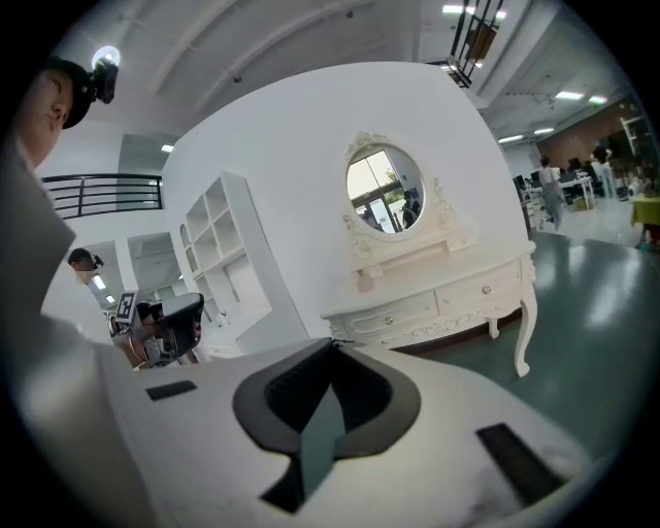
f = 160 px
Find the distance between the spot at (327,211) and the camera. -> 100.6 centimetres.
Depth comparison between the spot at (263,211) and the spot at (378,259): which is farther? -> The spot at (263,211).
How far away from the viewer does the spot at (252,135) sit? -> 107.7 centimetres.
Which is closest to the camera between the spot at (318,319) and the spot at (364,294)? -> The spot at (364,294).
Distance from camera to the spot at (287,223): does it exceed 50 centimetres? Answer yes or no. -> Yes.
I need the actual distance from the spot at (287,223) to the spot at (263,211), not the on-screen one. -> 27.0 centimetres.
